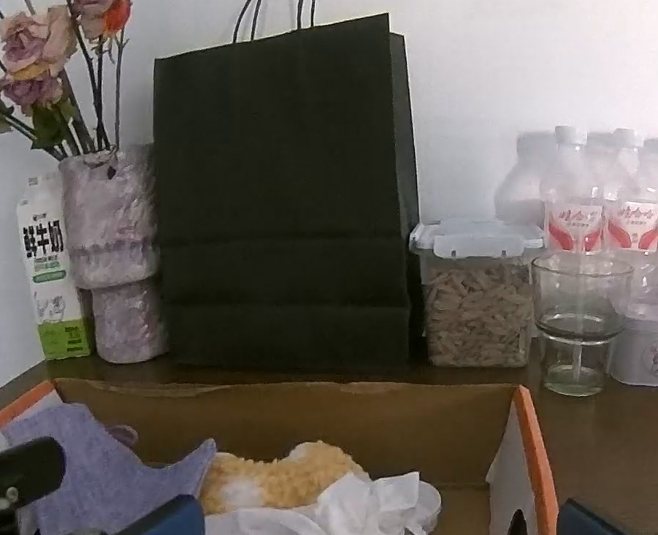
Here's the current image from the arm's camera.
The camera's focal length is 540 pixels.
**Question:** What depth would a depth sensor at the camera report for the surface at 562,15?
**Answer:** 494 millimeters

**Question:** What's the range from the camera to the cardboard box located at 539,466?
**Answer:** 206 millimeters

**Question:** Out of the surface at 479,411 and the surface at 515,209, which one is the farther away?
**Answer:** The surface at 515,209

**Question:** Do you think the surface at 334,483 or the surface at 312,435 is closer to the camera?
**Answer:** The surface at 334,483

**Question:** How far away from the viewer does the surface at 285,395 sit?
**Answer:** 319 millimeters

